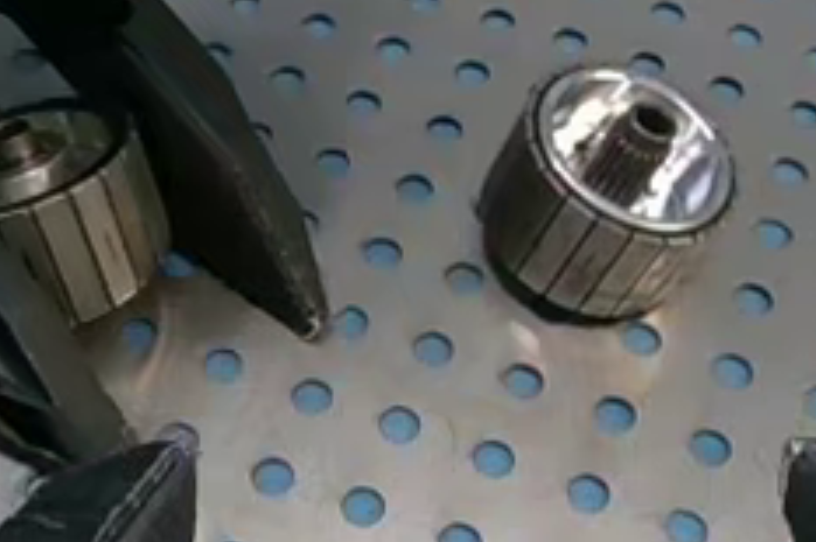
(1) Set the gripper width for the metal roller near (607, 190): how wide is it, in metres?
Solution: roughly 0.035 m
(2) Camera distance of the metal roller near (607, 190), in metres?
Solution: roughly 0.217 m
